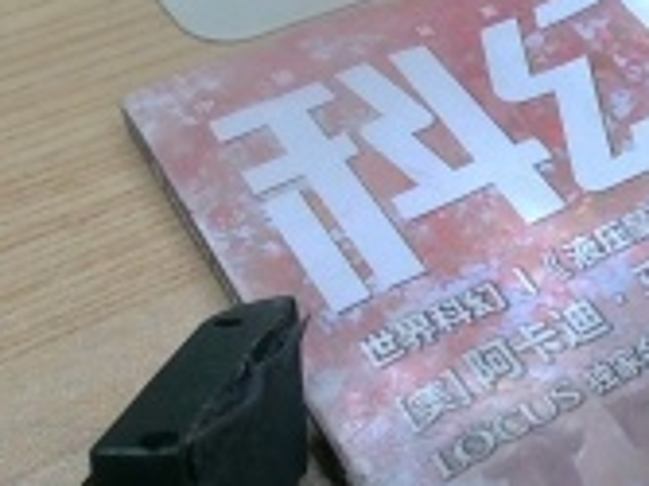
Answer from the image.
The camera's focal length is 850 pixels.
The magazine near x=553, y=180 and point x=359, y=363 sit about 1.7 inches from each other.
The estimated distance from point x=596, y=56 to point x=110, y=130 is 3.2 inches.
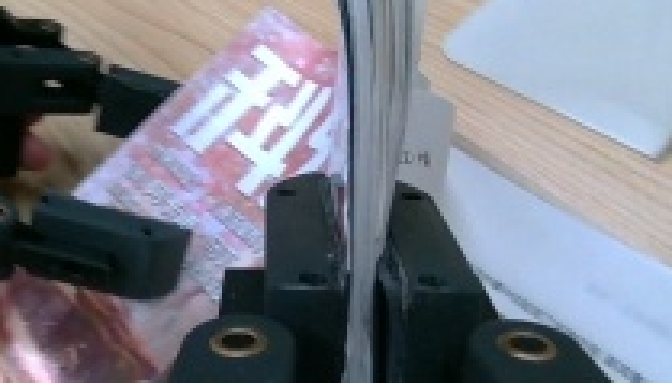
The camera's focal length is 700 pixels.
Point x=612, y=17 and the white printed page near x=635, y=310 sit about 4.1 inches from each other.
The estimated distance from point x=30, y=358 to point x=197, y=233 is 2.4 inches.
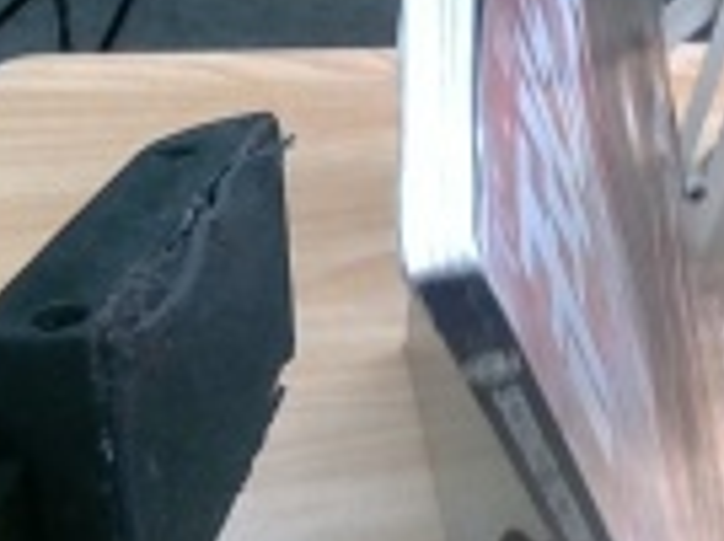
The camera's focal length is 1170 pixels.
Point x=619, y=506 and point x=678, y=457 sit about 2.6 inches from each other.
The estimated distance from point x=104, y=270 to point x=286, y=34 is 56.1 inches.
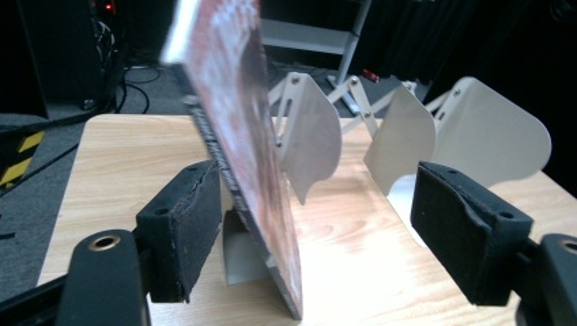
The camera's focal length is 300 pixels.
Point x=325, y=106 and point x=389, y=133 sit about 5.6 inches from each other.
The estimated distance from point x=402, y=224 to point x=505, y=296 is 13.7 inches.
